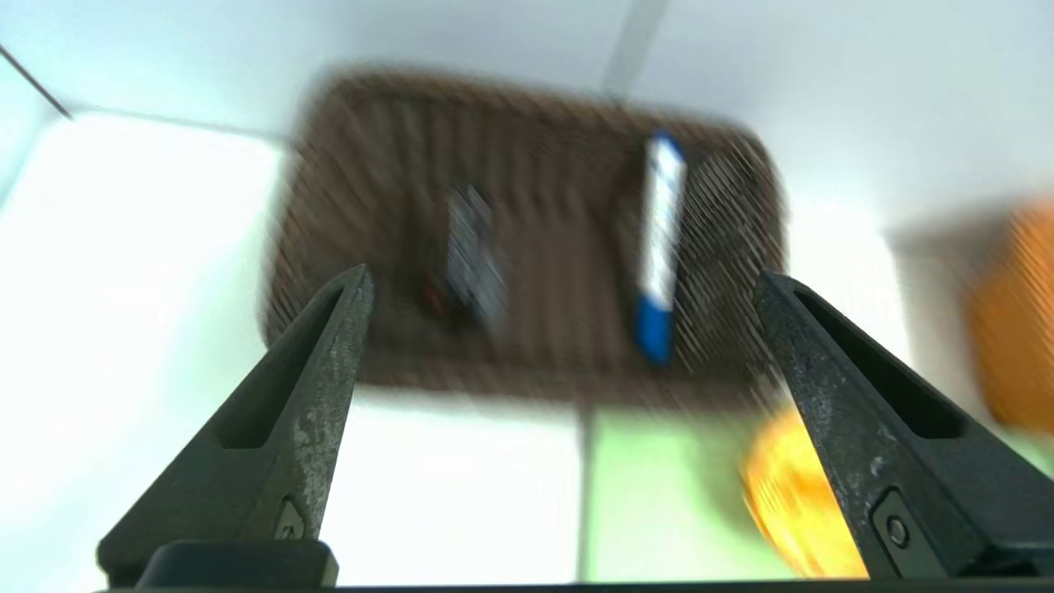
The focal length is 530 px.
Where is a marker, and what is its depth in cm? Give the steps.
Location: (661, 240)
Edges: (653, 362), (668, 133)
Apparent size = sqrt((668 - 653)^2 + (362 - 133)^2) = 229 px
Physical size: about 16.0 cm
Distance = focal length * physical size / apparent size = 530 * 16.0 / 229 = 37.0 cm
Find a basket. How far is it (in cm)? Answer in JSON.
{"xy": [741, 207], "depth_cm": 35.2}
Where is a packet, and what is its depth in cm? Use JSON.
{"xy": [473, 259], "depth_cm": 39.7}
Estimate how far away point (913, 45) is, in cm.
28.8
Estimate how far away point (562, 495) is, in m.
0.359
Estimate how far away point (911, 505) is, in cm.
7.3
